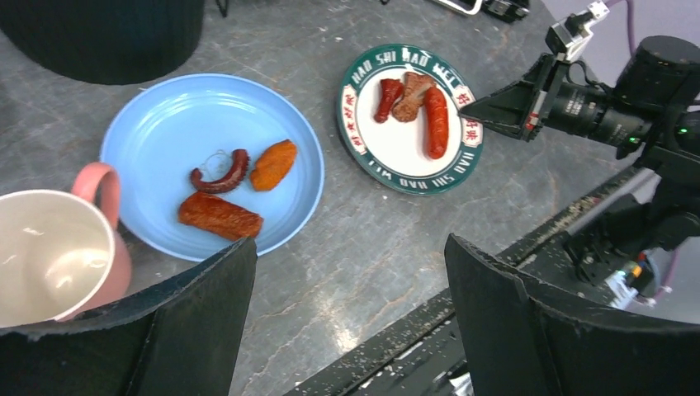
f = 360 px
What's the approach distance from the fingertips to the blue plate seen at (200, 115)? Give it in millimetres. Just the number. 222
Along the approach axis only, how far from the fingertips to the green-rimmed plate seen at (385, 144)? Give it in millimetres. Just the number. 249
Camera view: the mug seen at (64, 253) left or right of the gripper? left
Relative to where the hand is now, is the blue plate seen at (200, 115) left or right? left
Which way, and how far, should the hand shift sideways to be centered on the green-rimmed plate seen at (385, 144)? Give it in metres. right by 0.039
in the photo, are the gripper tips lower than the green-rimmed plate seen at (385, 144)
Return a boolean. true
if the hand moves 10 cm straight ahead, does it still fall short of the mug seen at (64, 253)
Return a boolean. false
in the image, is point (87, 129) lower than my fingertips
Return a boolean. false
